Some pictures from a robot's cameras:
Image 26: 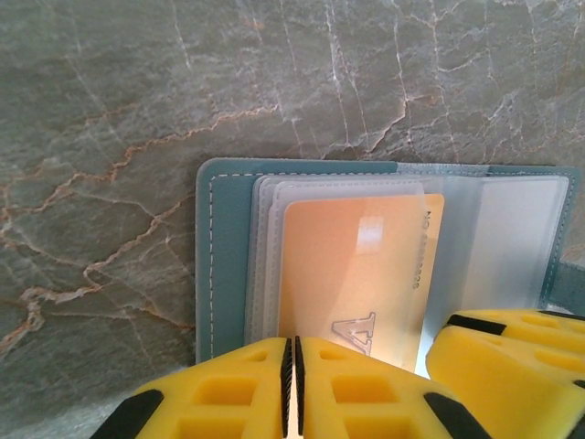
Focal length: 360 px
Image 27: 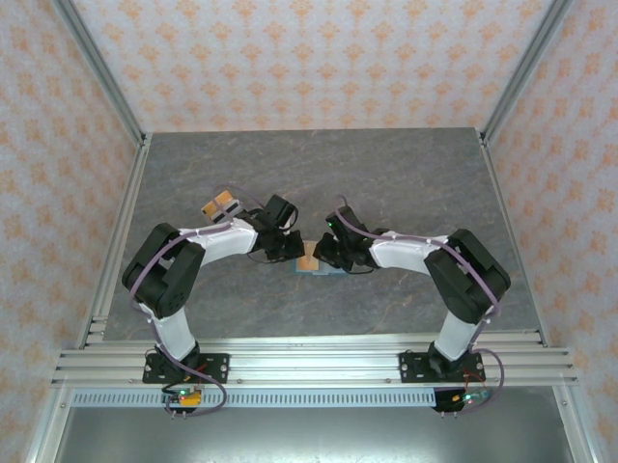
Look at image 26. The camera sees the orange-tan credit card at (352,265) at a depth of 0.097 meters.
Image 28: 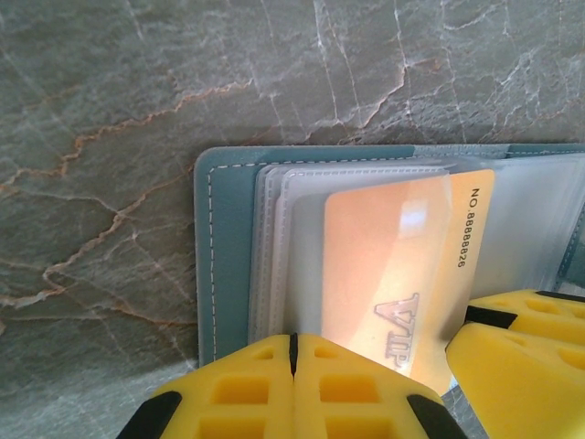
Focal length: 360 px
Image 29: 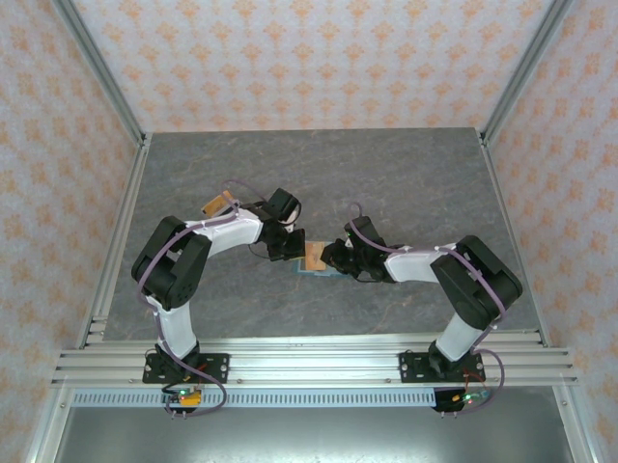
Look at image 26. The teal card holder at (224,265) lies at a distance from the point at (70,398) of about 0.047 meters.
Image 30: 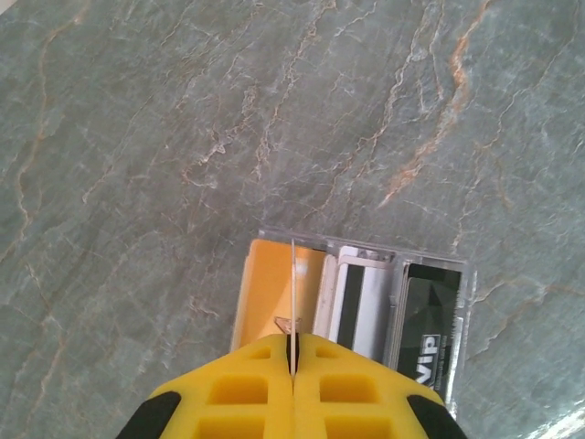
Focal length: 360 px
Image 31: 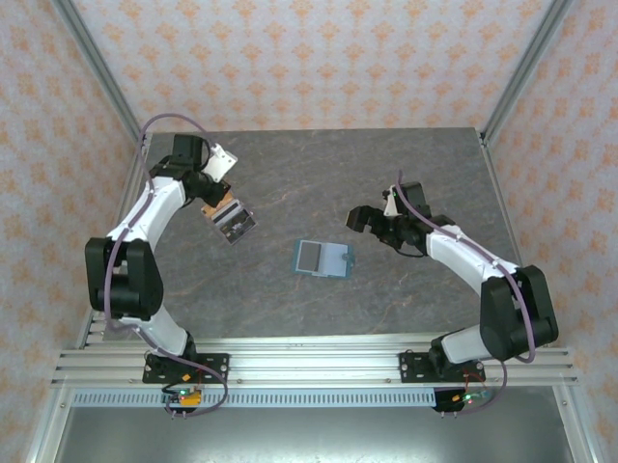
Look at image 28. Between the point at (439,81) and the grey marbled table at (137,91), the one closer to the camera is the grey marbled table at (137,91).
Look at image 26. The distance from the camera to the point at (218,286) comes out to 0.091 meters.
